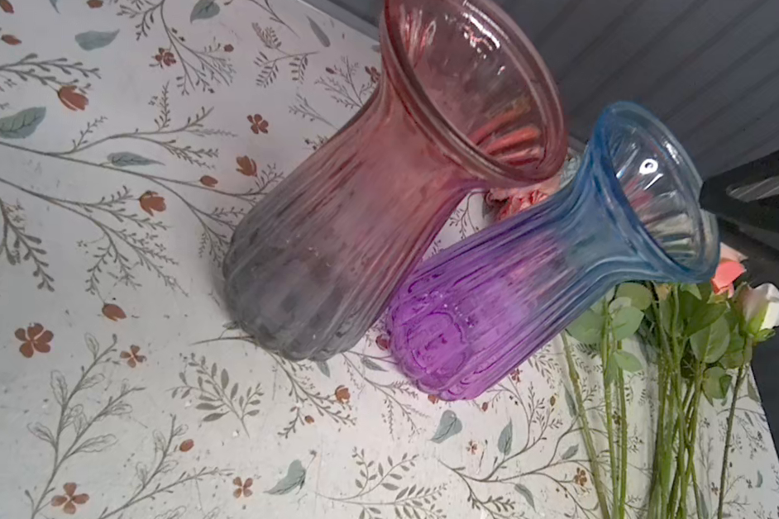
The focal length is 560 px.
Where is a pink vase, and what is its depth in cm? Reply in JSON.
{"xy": [334, 255], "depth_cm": 29.0}
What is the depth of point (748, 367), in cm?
79.3
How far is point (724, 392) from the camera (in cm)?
63.2
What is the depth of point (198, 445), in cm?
31.9
